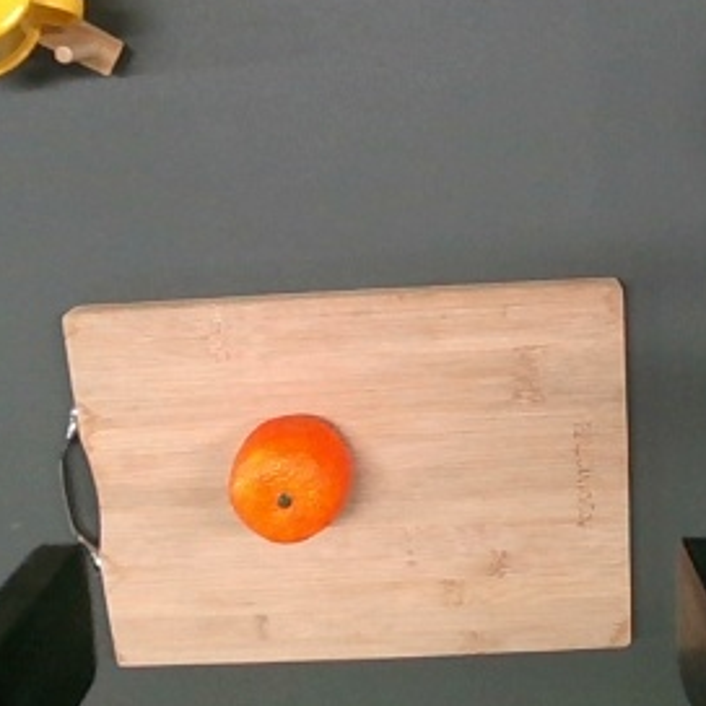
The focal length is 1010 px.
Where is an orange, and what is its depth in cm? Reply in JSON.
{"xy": [292, 473], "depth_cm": 55.9}
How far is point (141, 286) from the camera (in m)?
0.604
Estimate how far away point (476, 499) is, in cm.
61.5
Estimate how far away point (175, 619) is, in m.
0.639
